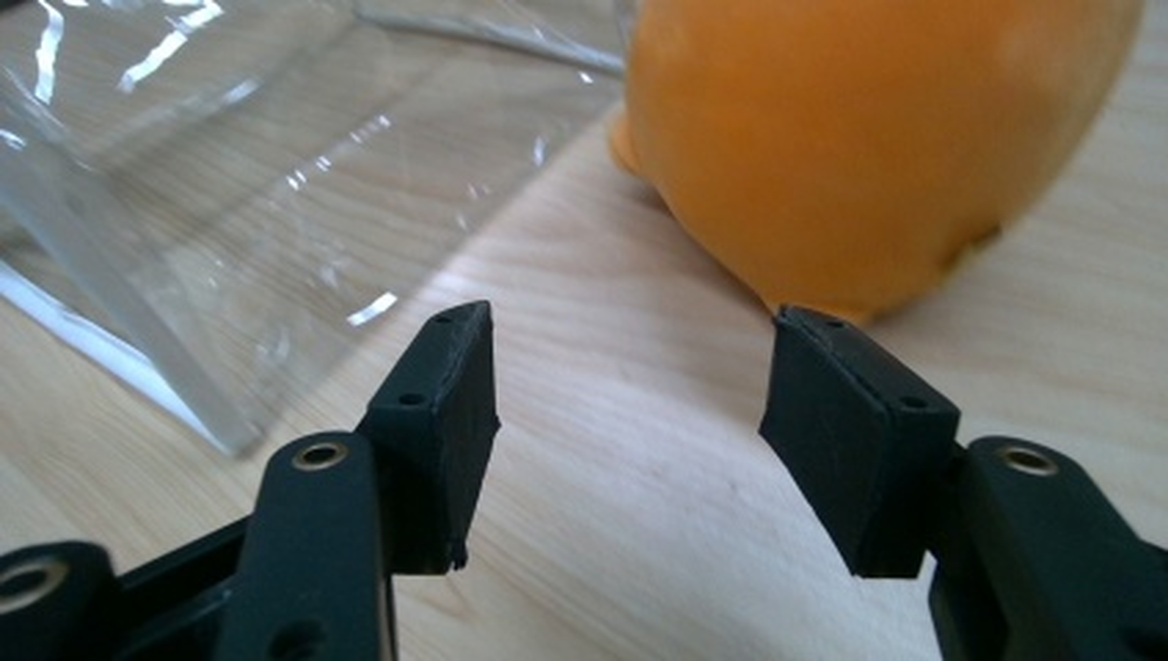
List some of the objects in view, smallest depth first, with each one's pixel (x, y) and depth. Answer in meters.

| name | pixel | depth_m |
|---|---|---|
| orange rubber toy | [841, 158] | 0.140 |
| clear plastic box | [210, 202] | 0.263 |

